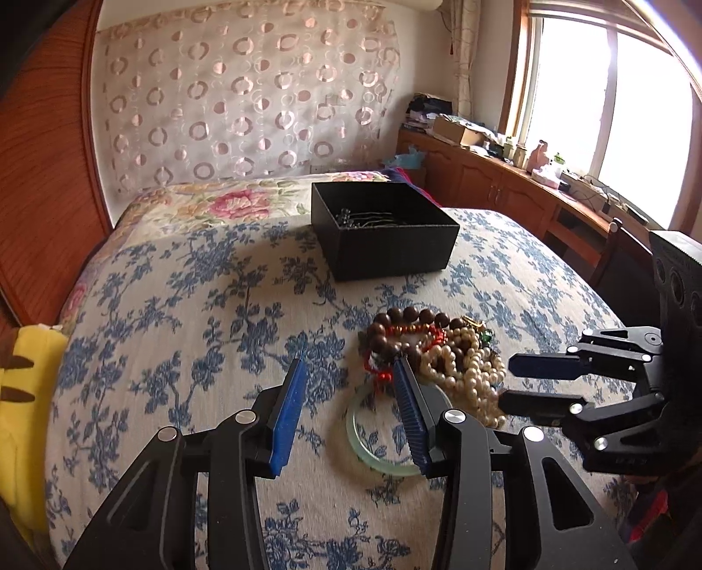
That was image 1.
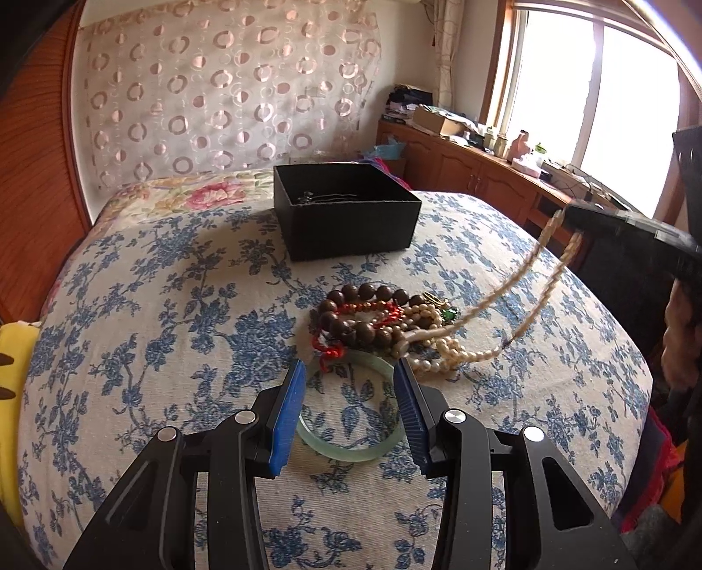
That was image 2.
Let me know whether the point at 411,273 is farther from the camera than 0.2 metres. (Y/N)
Y
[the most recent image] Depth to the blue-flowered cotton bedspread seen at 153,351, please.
0.15 metres
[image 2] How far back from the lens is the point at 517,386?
0.17 metres
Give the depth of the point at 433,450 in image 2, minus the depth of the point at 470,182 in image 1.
-1.39 metres
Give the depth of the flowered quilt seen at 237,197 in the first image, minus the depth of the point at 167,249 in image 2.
0.83 metres
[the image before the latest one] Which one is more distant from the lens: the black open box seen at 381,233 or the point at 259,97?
The point at 259,97
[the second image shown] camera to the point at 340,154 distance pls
1.99 metres
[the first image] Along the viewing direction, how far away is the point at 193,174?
1.61 metres
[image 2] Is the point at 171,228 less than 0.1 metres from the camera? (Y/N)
N
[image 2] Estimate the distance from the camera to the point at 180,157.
1.48 metres
